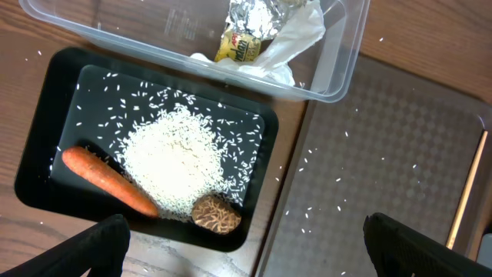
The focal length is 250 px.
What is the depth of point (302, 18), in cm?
27.7
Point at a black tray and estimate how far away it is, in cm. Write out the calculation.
Location: (51, 189)
Opposite edges: (33, 121), (260, 187)
Size in the image = sqrt((260 - 33)^2 + (187 - 121)^2) = 236 px
Actual size ≈ 28.0 cm
Distance = focal length * actual size / size in the image = 250 * 28.0 / 236 = 29.7 cm
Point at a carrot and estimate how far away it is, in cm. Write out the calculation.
Location: (84, 164)
Opposite edges: (65, 150), (157, 212)
Size in the image = sqrt((157 - 65)^2 + (212 - 150)^2) = 111 px
Actual size ≈ 13.3 cm
Distance = focal length * actual size / size in the image = 250 * 13.3 / 111 = 30.0 cm
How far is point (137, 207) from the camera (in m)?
0.315
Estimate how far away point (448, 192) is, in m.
0.375
